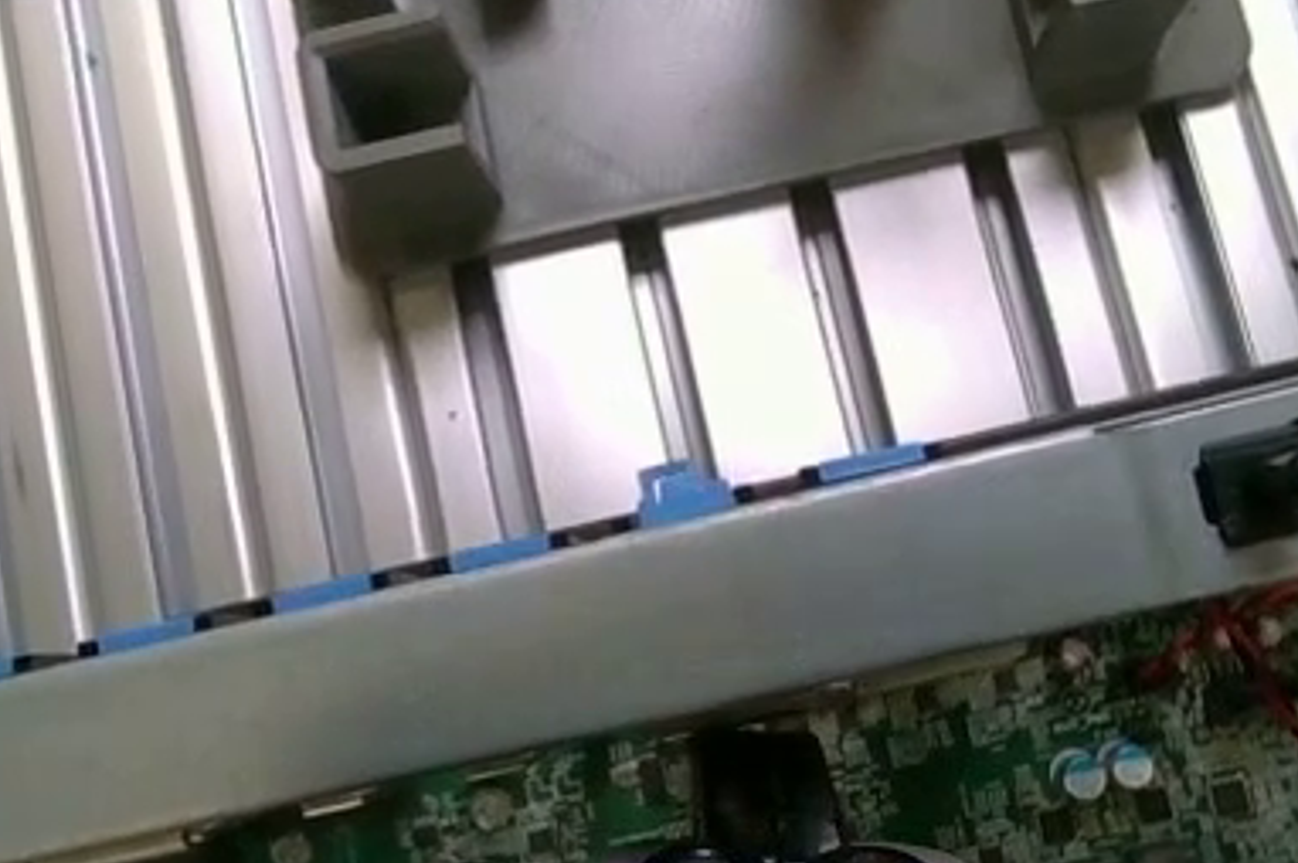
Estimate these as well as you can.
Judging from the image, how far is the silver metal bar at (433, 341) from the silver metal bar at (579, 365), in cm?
3.4
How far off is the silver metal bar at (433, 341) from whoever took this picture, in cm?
30.3
